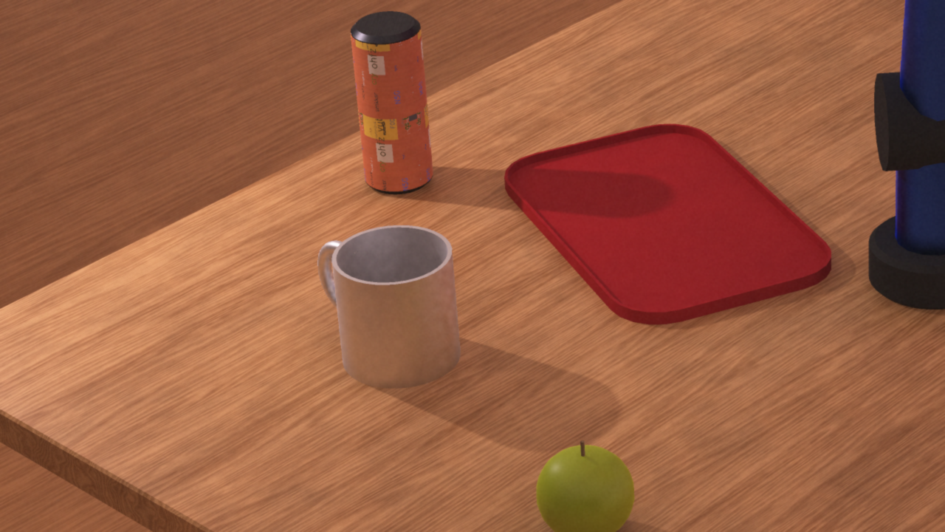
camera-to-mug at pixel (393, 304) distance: 1.82m
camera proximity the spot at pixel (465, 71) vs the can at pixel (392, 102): the can at pixel (392, 102)
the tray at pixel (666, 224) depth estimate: 2.03m
